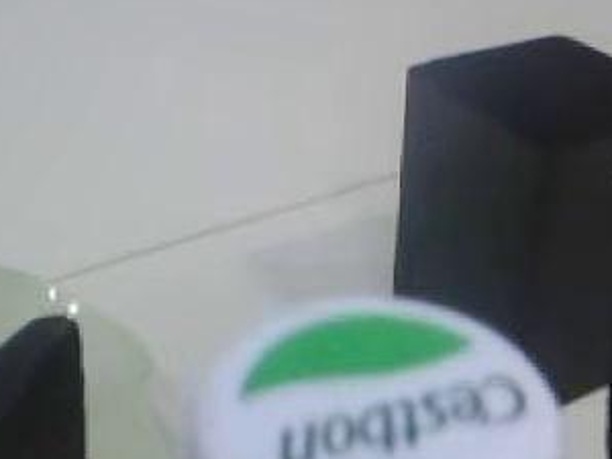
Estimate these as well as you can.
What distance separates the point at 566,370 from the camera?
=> 34.7 centimetres.
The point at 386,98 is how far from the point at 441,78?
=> 21.8 centimetres.
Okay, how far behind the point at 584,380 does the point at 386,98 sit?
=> 19.8 centimetres.
